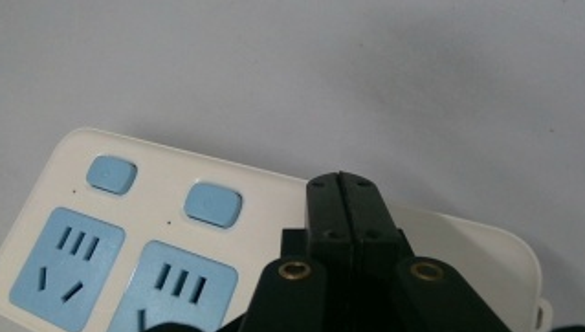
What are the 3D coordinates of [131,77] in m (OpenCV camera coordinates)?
(-0.079, -0.043, 0.197)

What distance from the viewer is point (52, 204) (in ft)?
0.47

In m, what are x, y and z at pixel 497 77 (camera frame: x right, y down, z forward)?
(0.076, -0.033, 0.147)

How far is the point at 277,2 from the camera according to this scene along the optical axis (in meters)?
0.19

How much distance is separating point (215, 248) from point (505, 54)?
127 mm

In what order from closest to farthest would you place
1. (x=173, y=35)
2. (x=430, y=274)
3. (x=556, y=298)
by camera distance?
(x=430, y=274)
(x=556, y=298)
(x=173, y=35)

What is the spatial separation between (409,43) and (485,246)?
0.311 feet

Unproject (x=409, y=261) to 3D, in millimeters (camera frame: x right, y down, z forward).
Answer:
(21, 17, 71)

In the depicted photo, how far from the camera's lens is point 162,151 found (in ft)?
0.45

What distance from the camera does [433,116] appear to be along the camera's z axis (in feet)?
0.48

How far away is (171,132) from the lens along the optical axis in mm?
177

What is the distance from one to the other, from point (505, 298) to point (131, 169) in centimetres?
11.8

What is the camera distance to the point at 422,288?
0.208 feet

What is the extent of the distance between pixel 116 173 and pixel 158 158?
0.02 metres

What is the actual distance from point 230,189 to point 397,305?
0.231ft

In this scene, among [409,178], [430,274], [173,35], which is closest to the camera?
[430,274]

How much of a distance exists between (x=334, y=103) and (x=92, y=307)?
0.11 m

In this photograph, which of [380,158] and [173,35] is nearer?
[380,158]

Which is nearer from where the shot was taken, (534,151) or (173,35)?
(534,151)

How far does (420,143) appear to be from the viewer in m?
0.14

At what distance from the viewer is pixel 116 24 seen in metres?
0.22

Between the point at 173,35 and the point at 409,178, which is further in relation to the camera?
the point at 173,35

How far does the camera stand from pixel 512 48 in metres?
0.15
